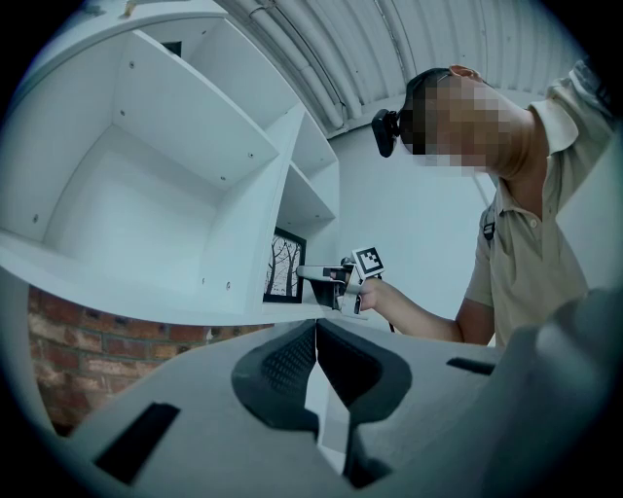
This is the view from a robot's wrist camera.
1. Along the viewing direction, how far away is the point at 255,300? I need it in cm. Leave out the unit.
20.5
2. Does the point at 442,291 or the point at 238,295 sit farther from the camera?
point at 442,291
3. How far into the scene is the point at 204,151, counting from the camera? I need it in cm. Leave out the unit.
25.8
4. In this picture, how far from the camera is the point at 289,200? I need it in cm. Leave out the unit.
44.0
